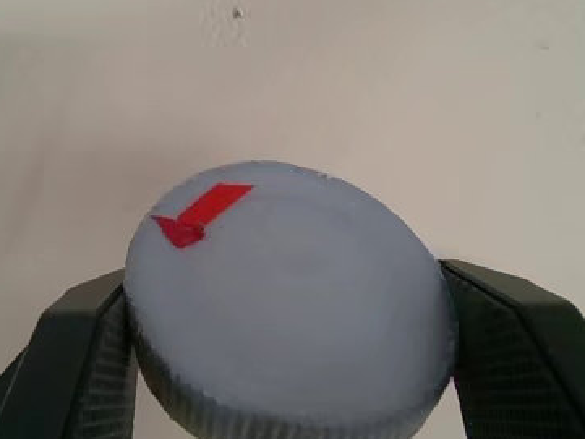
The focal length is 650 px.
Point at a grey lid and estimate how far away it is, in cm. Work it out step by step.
Position in the image: (295, 329)
Edges: (132, 315), (452, 315)
Apparent span = 452 - 132 = 320 px
Real span ≈ 4.5 cm
Distance from the camera = focal length * real span / apparent span = 650 * 4.5 / 320 = 9.1 cm
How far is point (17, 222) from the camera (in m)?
0.215
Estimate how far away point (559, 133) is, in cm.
24.4
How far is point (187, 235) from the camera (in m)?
0.095
